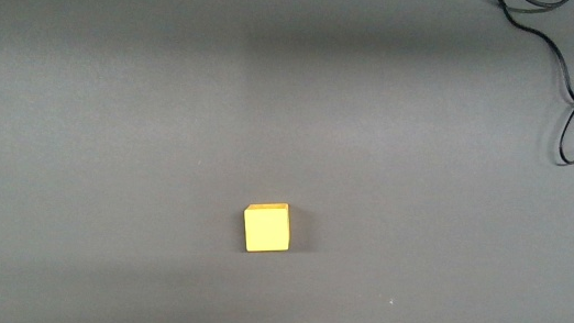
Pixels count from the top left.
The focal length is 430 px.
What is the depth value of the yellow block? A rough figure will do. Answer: It's about 50cm away.
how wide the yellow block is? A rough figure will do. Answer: The yellow block: about 5cm.
